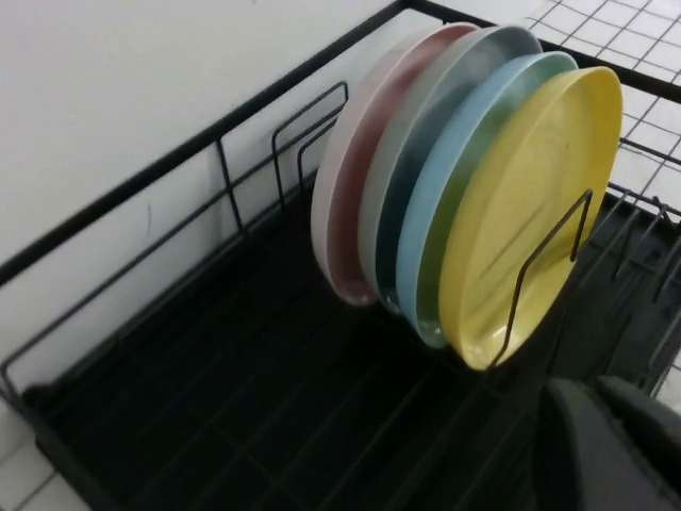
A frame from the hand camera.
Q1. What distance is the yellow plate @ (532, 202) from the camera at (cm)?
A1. 39.2cm

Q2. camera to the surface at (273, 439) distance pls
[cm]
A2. 40.9cm

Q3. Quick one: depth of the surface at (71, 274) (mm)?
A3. 398mm

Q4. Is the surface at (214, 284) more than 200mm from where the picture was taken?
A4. Yes

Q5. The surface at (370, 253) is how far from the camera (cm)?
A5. 35.4cm

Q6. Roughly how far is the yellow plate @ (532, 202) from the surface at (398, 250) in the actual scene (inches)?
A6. 4.0in

